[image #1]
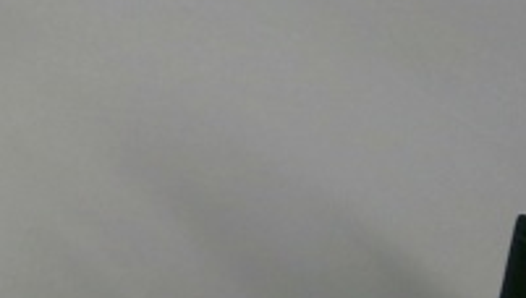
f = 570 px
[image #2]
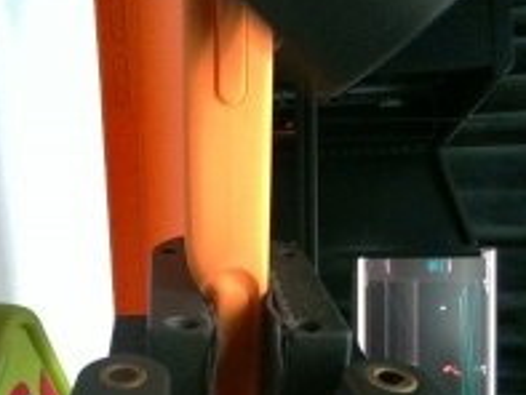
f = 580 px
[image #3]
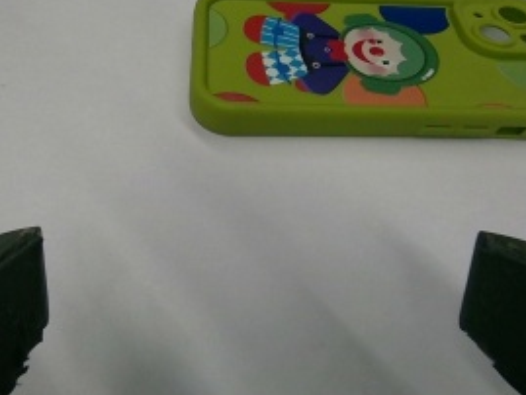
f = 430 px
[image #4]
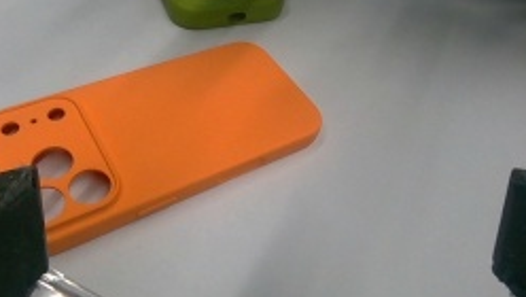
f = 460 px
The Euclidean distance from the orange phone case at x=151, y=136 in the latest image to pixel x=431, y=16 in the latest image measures 22.9 cm.
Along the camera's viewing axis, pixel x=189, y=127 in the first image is 20.0 cm out.
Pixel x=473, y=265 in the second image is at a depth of 128.5 cm.
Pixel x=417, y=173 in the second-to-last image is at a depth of 16.0 cm.
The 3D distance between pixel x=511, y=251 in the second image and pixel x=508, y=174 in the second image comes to 22.7 cm.
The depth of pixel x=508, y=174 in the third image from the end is 183.2 cm.
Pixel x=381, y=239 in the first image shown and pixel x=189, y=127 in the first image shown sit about 7.4 cm from each other.
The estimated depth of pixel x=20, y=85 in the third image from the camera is 16.4 cm.
